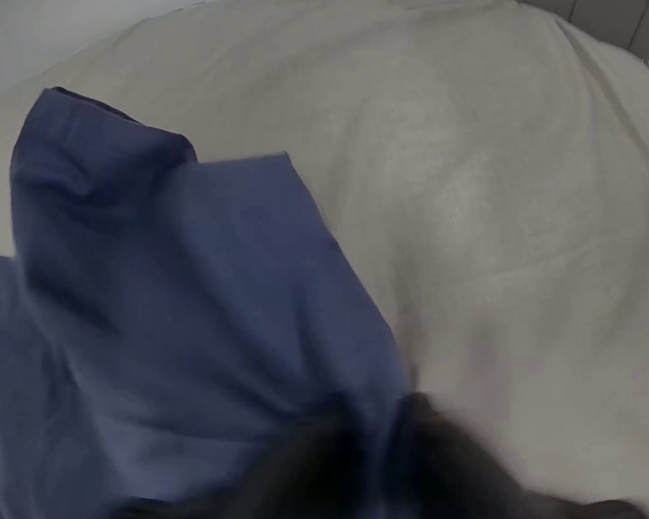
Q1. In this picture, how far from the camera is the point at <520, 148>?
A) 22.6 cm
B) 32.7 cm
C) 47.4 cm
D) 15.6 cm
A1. D) 15.6 cm

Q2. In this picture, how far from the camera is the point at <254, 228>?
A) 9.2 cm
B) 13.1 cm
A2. B) 13.1 cm

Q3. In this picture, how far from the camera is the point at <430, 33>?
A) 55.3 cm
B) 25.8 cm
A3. B) 25.8 cm

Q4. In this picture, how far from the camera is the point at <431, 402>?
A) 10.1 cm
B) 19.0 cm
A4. A) 10.1 cm

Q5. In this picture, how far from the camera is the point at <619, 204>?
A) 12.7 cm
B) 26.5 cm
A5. A) 12.7 cm

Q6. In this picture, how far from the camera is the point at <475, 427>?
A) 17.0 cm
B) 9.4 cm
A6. B) 9.4 cm

